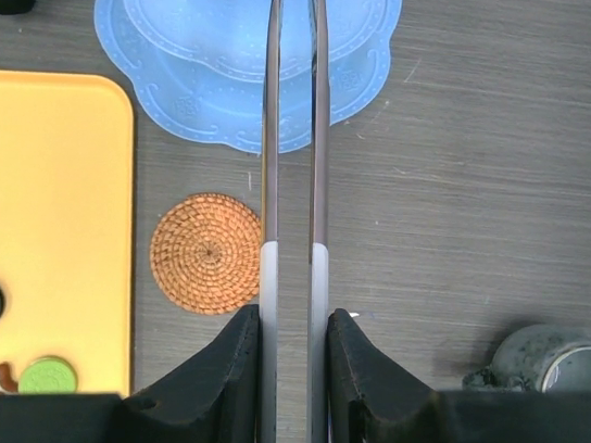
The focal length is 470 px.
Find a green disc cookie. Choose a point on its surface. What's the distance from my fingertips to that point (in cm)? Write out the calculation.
Where the fingertips would meet: pixel (292, 318), depth ≈ 14.9 cm
Green disc cookie: pixel (49, 377), depth ≈ 39.5 cm
Ahead = object depth - fingertip depth = 39.5 - 14.9 = 24.6 cm
Right of the fingertips ≈ -21.1 cm
Down from the fingertips ≈ 8.0 cm
Straight-line distance = √(ahead² + right² + down²) = √(24.6² + (-21.1)² + 8.0²) = 33.4 cm
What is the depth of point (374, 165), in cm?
43.7
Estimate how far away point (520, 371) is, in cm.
38.6
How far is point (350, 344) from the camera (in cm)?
10.8
